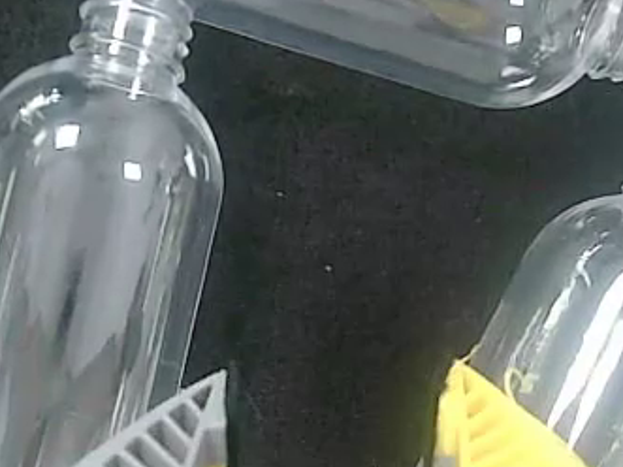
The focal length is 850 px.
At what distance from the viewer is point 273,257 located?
17.3 centimetres

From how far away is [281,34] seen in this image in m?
0.154

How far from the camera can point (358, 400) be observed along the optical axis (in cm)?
17.2

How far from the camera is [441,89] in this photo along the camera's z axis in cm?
16.0

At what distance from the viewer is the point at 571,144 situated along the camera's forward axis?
0.183 meters

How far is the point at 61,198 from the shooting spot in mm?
136

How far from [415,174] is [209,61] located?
0.158ft

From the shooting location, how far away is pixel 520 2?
5.77 inches

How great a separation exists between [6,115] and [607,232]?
102 millimetres

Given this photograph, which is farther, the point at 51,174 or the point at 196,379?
the point at 196,379

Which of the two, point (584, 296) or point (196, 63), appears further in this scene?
point (196, 63)

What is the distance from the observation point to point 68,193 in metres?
0.136

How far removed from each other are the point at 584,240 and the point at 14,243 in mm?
95

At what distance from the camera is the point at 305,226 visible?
0.175 meters

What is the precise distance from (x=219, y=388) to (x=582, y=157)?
3.87 inches

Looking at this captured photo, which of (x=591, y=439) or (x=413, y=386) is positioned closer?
(x=591, y=439)

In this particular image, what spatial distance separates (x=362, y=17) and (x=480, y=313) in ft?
0.216

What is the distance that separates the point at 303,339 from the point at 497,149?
57 mm

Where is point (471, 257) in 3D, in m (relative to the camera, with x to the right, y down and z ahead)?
(0.033, 0.005, 0.178)

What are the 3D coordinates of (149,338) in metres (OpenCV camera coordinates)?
(-0.027, 0.017, 0.140)

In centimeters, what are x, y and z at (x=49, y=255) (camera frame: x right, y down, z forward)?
(-4.1, 0.3, 13.6)
